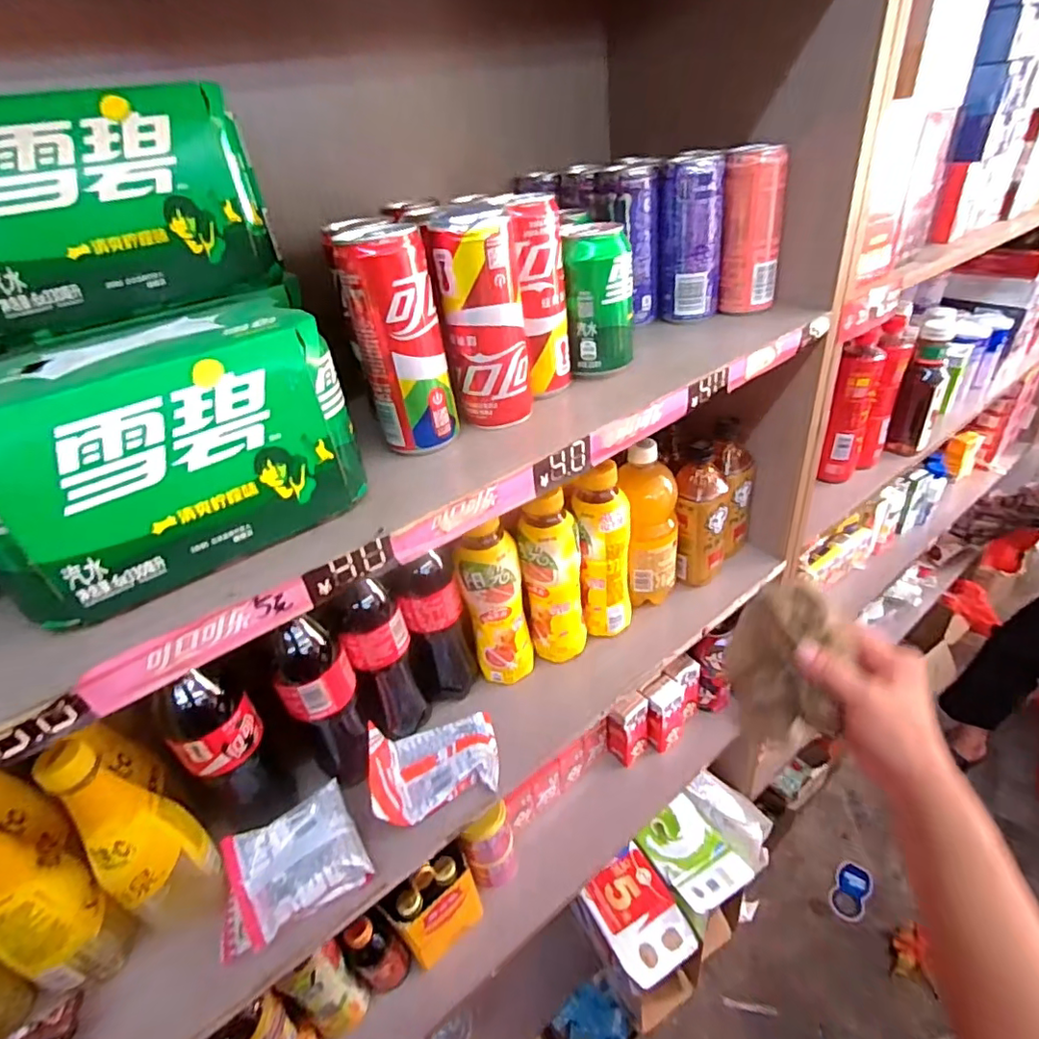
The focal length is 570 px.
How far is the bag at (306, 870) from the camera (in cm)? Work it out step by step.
Opposite edges: (220, 947), (372, 864)
Real size ≈ 14.5 cm
Size in pixels = √((372 − 220)² + (947 − 864)²) = 173 px
Distance from the camera = focal length × real size / size in pixels = 570 × 14.5 / 173 = 47.8 cm
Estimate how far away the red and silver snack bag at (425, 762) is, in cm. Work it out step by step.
Opposite edges: (368, 769), (499, 769)
Real size ≈ 12.6 cm
Size in pixels = 499 − 368 = 131 px
Distance from the camera = focal length × real size / size in pixels = 570 × 12.6 / 131 = 54.8 cm
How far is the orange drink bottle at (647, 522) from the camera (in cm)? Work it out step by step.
Opposite edges: (643, 440), (660, 604)
Real size ≈ 19.2 cm
Size in pixels = √((660 − 643)² + (604 − 440)²) = 165 px
Distance from the camera = focal length × real size / size in pixels = 570 × 19.2 / 165 = 66.3 cm
